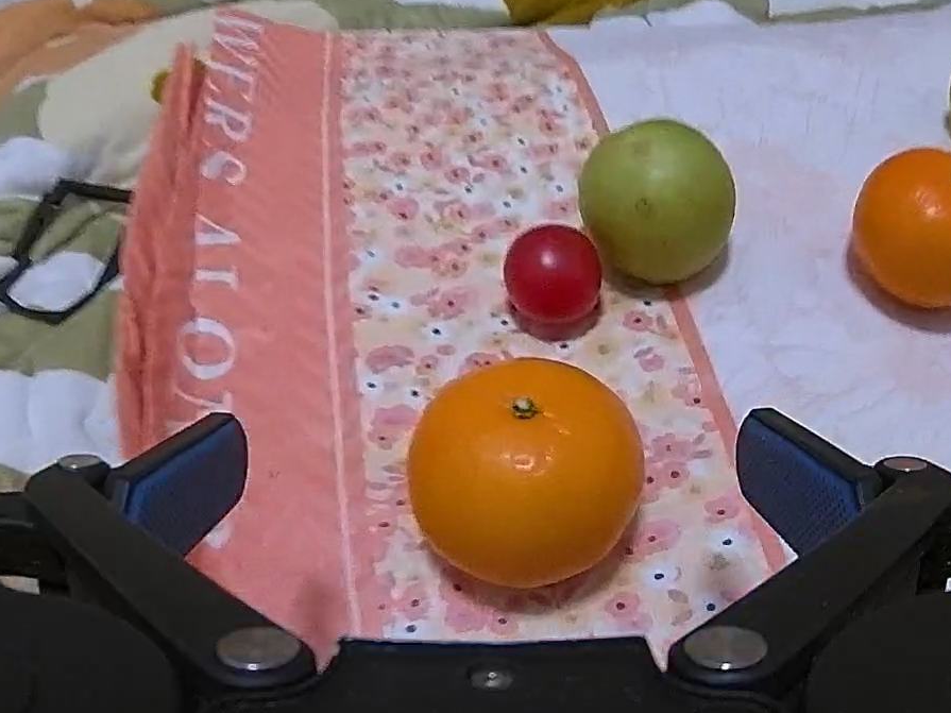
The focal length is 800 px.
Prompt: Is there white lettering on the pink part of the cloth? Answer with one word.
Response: Yes

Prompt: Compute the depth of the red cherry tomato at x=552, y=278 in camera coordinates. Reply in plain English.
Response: Estimated at 9.6 inches.

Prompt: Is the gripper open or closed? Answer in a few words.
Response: The gripper is open.

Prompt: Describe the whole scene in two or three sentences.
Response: Several round, fruit-like items in orange, green and red rest on a cloth with a pink border, a floral strip and a pale section. The cloth lies on a patterned green and white fabric, with a black angular frame at the left. The two jaws of a black gripper reach in from the bottom corners.

